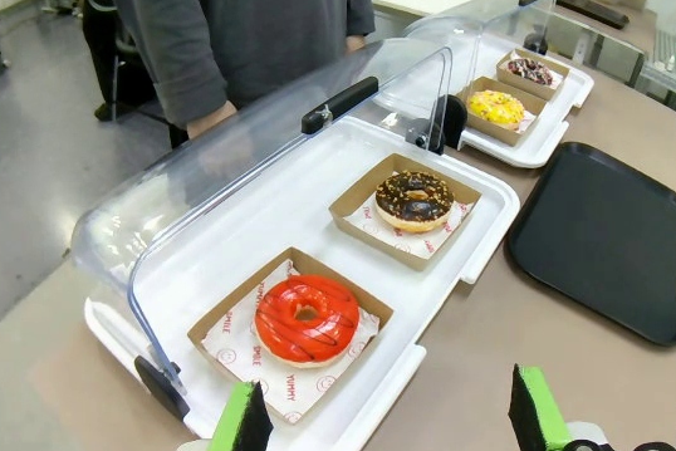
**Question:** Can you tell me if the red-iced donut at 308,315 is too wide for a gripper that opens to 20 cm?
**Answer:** Nope.

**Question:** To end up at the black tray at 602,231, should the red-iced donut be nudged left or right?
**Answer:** right

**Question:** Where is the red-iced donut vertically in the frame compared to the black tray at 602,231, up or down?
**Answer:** down

